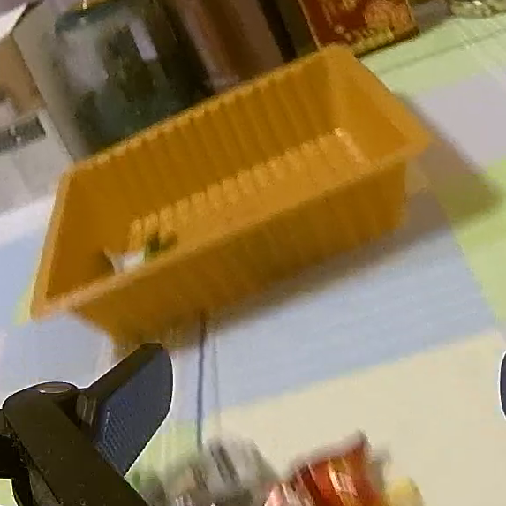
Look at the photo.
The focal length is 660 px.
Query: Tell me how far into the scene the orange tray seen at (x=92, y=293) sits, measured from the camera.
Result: Roughly 38.1 cm
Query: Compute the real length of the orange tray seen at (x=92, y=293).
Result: Roughly 28.3 cm
